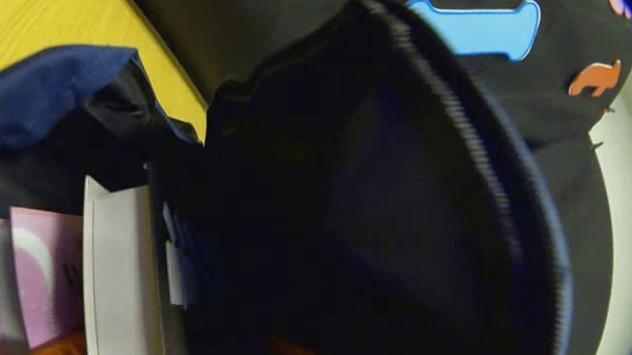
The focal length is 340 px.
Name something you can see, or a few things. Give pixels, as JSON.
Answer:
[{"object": "pink book", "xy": [38, 278]}]

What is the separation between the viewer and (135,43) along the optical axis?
328 millimetres

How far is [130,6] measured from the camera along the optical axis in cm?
32.5

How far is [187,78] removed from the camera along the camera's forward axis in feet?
1.615

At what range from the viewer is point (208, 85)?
1.720 feet

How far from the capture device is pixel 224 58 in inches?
18.42
